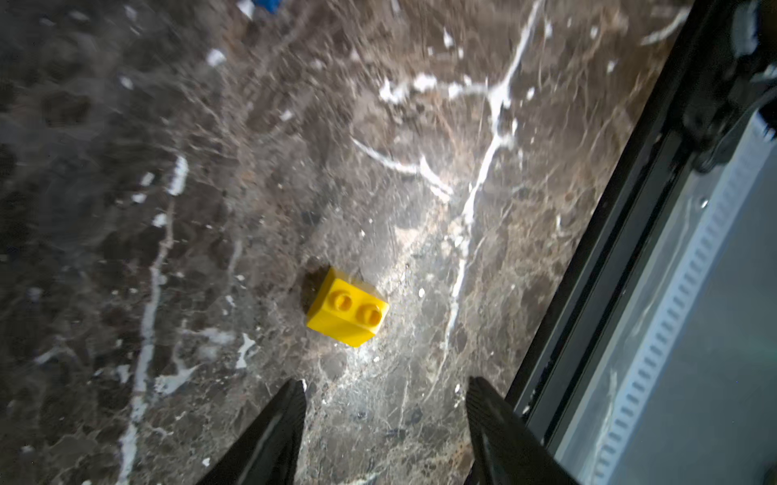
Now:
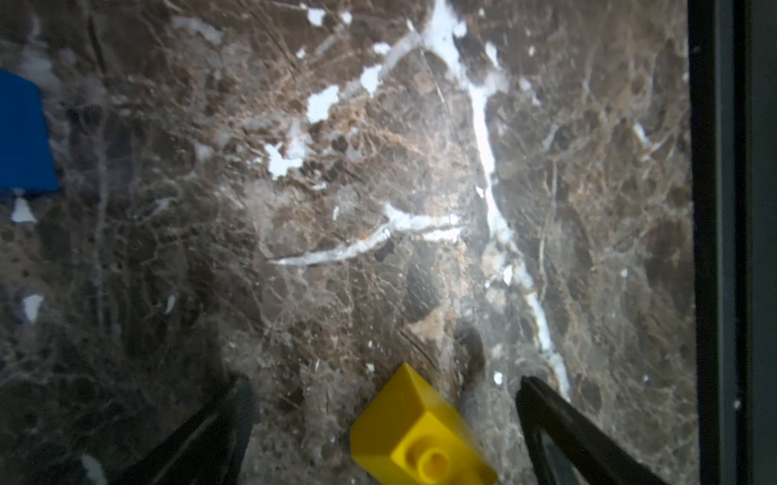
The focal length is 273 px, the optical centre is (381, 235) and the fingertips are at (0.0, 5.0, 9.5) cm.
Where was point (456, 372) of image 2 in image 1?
[402, 272]
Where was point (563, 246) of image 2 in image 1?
[492, 248]
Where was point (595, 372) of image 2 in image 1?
[470, 329]
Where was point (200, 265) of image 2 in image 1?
[315, 109]
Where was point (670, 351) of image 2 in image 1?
[511, 348]
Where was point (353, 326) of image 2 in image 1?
[368, 204]
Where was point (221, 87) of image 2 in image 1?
[384, 34]
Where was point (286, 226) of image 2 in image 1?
[369, 125]
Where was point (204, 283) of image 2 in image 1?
[310, 119]
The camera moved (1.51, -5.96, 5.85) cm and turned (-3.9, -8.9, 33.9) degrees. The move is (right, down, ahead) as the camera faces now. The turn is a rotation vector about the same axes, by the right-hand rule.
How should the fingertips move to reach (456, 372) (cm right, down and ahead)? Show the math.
Same point in image 1: (402, 272)
Lens distortion: small
With the camera's turn undone = (402, 272) rotated by (3.9, 8.9, -33.9) degrees = (455, 224)
Shift in y = 224 - 372 = -148 px
Pixels from centre = 224 - 235 = -11 px
Depth = (focal length * move down - pixels from centre * move ahead) / shift = (273 * (-5.96) - (-11) * 5.85) / (-148) = (-1627.08 - (-64.35)) / (-148) = -1562.73 / (-148) = 10.6 cm
Right of the camera ~ 2.9 cm
Down from the camera ~ 5.0 cm
From the fingertips = (right, down, depth) - fingertips = (2.9, 5.0, 10.6) - (0.0, 5.0, 9.5) = (2.9, 0.0, 1.1) cm
Would the fingertips close on that exact spot? maybe
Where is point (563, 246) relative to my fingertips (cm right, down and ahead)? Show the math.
Same point in image 1: (492, 248)
Lens distortion: small
With the camera's turn undone = (492, 248) rotated by (3.9, 8.9, -33.9) degrees = (525, 148)
Shift in y = 148 - 246 = -98 px
Pixels from centre = 148 - 235 = -87 px
Depth = (focal length * move down - pixels from centre * move ahead) / shift = (273 * (-5.96) - (-87) * 5.85) / (-98) = (-1627.08 - (-508.95)) / (-98) = -1118.13 / (-98) = 11.4 cm
Right of the camera = (x - centre x) * depth / focal length = (563 - 381) * 11.4 / 273 = 7.6 cm
Down from the camera = (y - centre y) * depth / focal length = (246 - 235) * 11.4 / 273 = 0.5 cm
From the fingertips = (right, down, depth) - fingertips = (7.6, 0.5, 11.4) - (0.0, 5.0, 9.5) = (7.6, -4.5, 1.9) cm
Would the fingertips close on that exact spot? no
